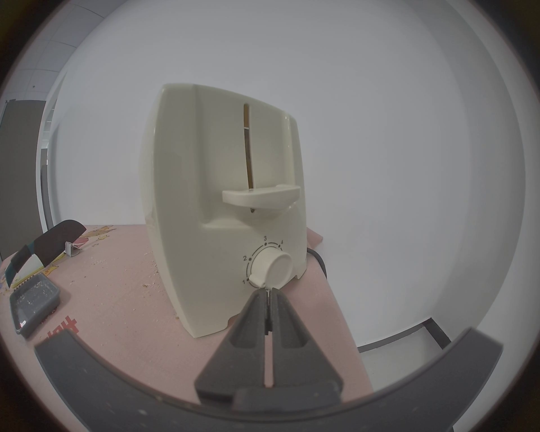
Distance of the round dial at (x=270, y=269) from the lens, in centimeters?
About 8.9 centimeters
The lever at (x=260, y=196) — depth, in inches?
About 2.9 inches
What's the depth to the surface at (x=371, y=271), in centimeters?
About 36.6 centimeters
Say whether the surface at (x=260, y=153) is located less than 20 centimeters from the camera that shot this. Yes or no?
Yes
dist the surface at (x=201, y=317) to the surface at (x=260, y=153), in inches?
About 4.6 inches
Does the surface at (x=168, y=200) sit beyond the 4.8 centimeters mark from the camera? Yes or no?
Yes
